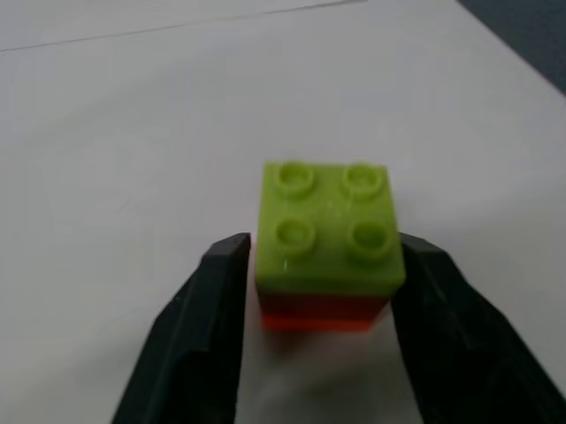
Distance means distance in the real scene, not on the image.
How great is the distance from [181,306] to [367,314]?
4.4cm

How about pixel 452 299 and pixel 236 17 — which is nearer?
pixel 452 299

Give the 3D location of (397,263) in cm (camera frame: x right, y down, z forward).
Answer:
(2.5, 1.1, 7.4)

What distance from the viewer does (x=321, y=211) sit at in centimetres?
8.0

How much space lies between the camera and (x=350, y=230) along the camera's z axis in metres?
0.076

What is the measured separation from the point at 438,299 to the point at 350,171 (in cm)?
3.5

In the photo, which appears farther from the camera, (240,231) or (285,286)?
(240,231)

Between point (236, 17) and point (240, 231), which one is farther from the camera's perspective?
point (236, 17)

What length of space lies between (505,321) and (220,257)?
57 mm

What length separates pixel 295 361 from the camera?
0.090 m

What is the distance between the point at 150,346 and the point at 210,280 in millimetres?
16

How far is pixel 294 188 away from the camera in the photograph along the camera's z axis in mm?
81

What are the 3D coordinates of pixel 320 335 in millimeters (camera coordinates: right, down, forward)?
(11, 33, 94)

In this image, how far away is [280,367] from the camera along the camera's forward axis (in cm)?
8.9

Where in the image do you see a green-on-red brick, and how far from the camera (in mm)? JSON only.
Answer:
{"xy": [326, 222], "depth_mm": 79}

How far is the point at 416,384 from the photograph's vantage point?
0.236 feet

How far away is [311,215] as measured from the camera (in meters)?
0.080

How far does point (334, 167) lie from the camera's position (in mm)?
87
